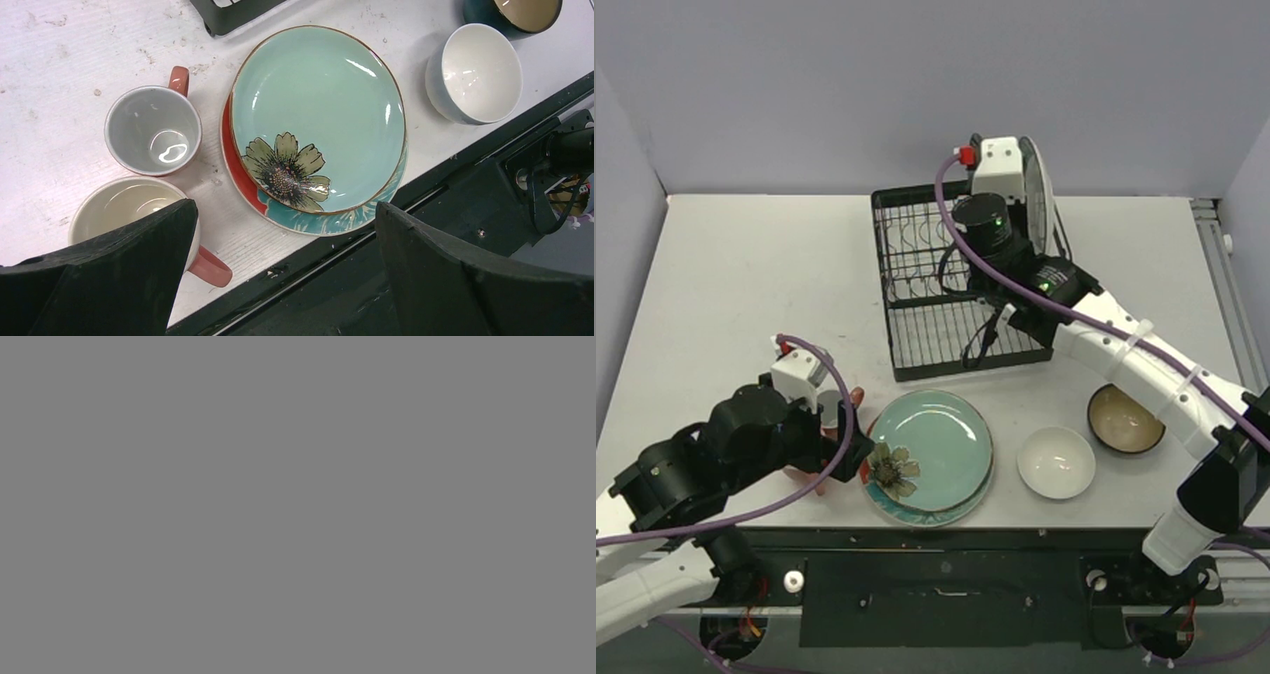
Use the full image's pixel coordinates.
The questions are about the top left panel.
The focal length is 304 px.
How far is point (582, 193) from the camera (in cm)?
46.7
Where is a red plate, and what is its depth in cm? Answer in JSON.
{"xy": [234, 168], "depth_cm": 29.7}
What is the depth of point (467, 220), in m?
0.401
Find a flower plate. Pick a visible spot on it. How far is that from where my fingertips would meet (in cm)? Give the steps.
Where the fingertips would meet: at (284, 206), depth ≈ 14.9 cm
Flower plate: at (318, 119), depth ≈ 33.6 cm
Forward = object depth − fingertip depth = 33.6 − 14.9 = 18.7 cm
Right of the fingertips ≈ 3.1 cm
Down from the fingertips ≈ -7.5 cm
Distance = √(forward² + right² + down²) = √(18.7² + 3.1² + (-7.5)²) = 20.4 cm
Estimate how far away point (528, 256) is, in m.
0.424
